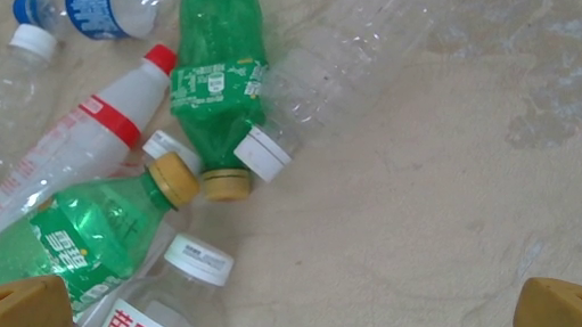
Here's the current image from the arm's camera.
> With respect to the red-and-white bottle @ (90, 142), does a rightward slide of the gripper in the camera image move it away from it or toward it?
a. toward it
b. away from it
b. away from it
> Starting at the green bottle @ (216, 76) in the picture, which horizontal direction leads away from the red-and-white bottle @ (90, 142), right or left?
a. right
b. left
a. right
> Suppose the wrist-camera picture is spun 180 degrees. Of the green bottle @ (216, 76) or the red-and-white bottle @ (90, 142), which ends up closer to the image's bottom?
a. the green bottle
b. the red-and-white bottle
a. the green bottle
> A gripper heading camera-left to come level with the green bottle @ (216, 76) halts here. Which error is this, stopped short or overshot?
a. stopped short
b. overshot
a. stopped short
